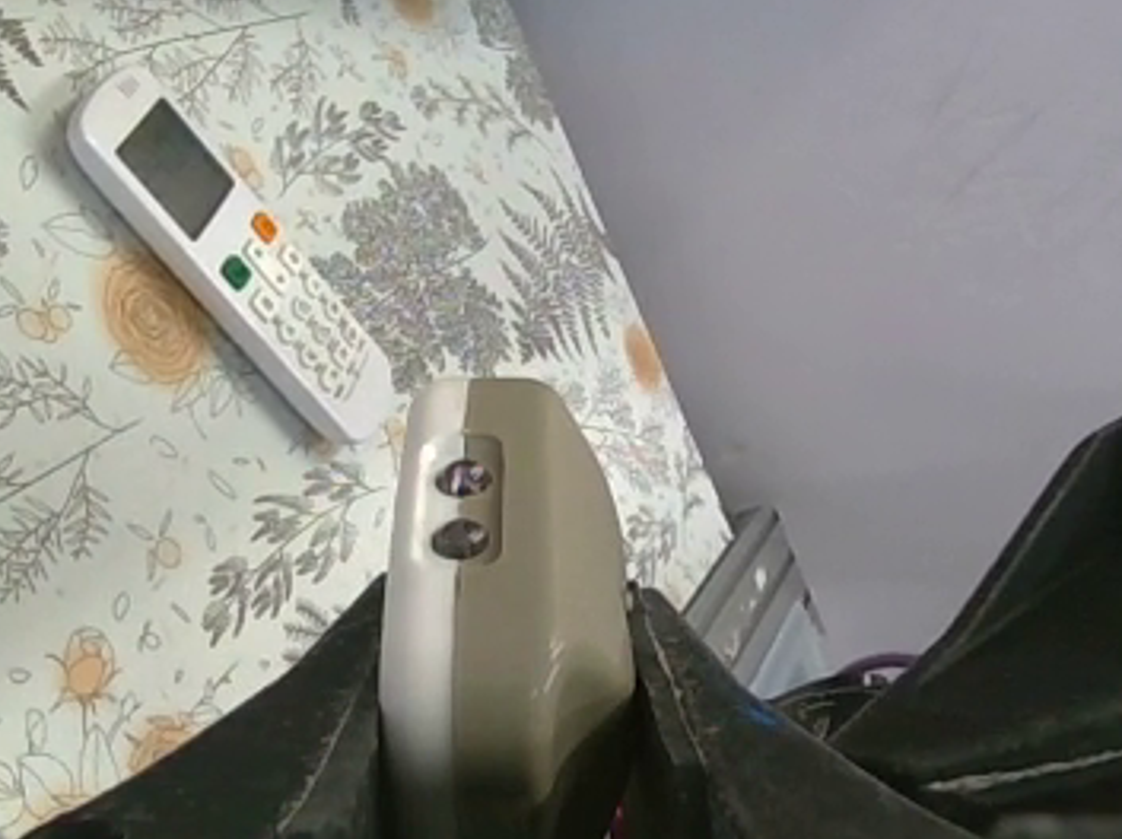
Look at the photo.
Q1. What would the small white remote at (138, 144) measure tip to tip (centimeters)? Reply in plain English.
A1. I'd guess 14.5 centimetres.

